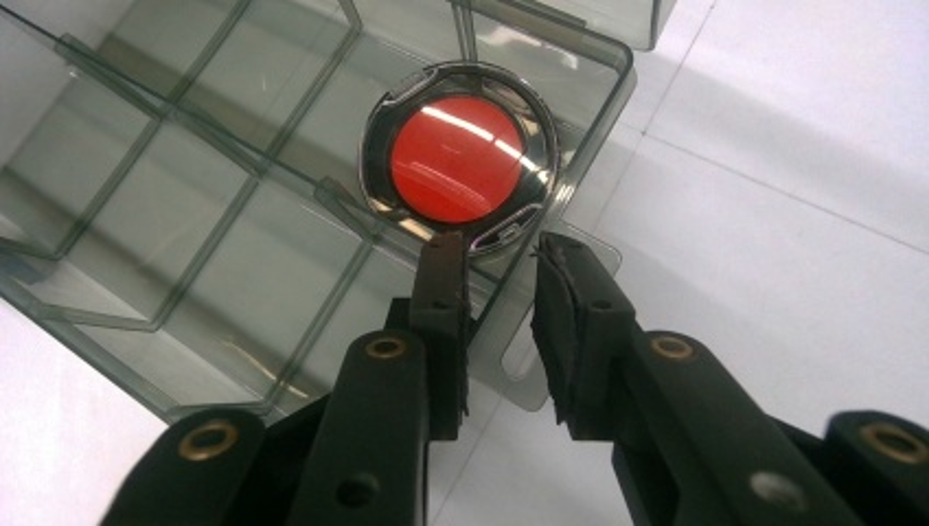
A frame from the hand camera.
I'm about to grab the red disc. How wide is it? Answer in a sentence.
The real width of the red disc is roughly 0.04 meters.
